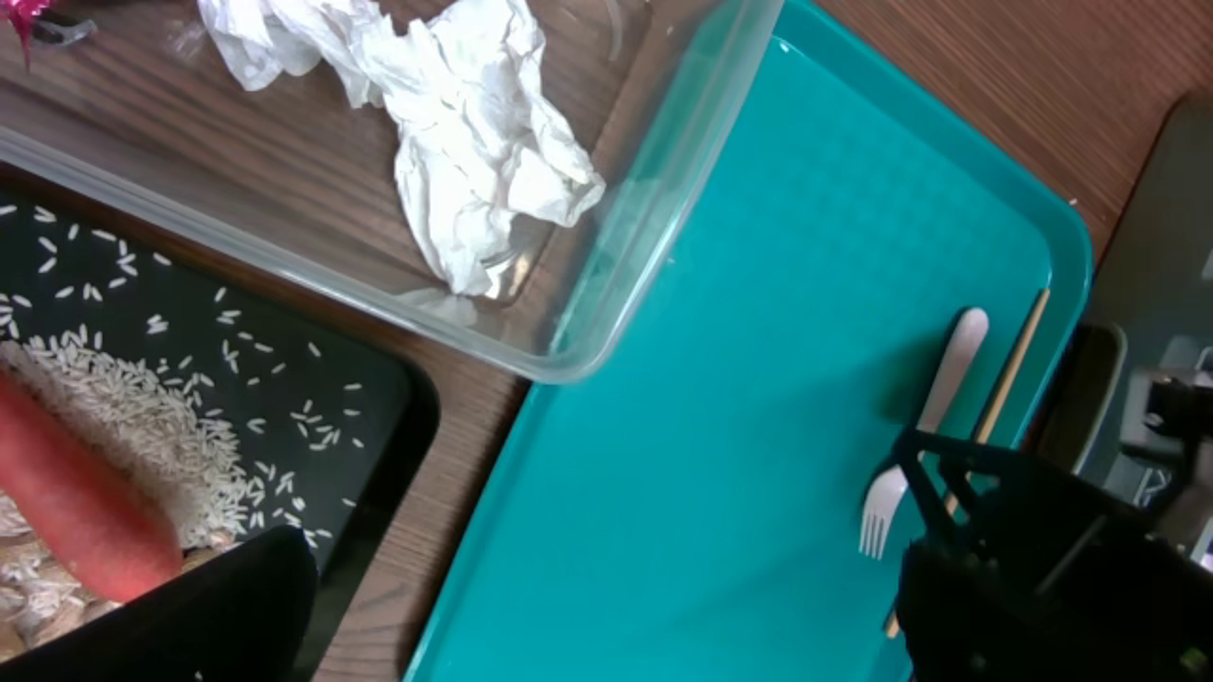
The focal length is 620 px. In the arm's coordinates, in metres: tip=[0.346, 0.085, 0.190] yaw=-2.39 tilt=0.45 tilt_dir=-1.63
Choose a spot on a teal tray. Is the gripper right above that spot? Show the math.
Teal tray: pixel (658, 561)
Going straight down, the gripper lands at: (463, 353)
Error right in the image ≈ 0.099 m
Error up in the image ≈ -0.118 m
Image right, in the arm's axes = (cos(yaw), sin(yaw)) = (cos(-2.39), sin(-2.39)) = (-0.731, -0.683)
Image up, in the arm's axes = (-sin(yaw), cos(yaw)) = (0.683, -0.731)
Move = error right × image right + error up × image up = 0.099 × (-0.731, -0.683) + (-0.118) × (0.683, -0.731) = (-0.153, 0.019) m
Target = tip + move = (0.346, 0.085) + (-0.153, 0.019) = (0.193, 0.104) m
Distance to move = √((-0.153)² + 0.019²) = 0.154 m
Lined up (within 0.02 m)? 0.154 ≥ 0.02, so no
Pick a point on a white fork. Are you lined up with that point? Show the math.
White fork: pixel (886, 491)
Going straight down, the gripper lands at: (463, 353)
Error right in the image ≈ 0.241 m
Error up in the image ≈ -0.094 m
Image right, in the arm's axes = (cos(yaw), sin(yaw)) = (cos(-2.39), sin(-2.39)) = (-0.731, -0.683)
Image up, in the arm's axes = (-sin(yaw), cos(yaw)) = (0.683, -0.731)
Move = error right × image right + error up × image up = 0.241 × (-0.731, -0.683) + (-0.094) × (0.683, -0.731) = (-0.240, -0.096) m
Target = tip + move = (0.346, 0.085) + (-0.240, -0.096) = (0.106, -0.011) m
Distance to move = √((-0.240)² + (-0.096)²) = 0.258 m
Lined up (within 0.02 m)? 0.258 ≥ 0.02, so no
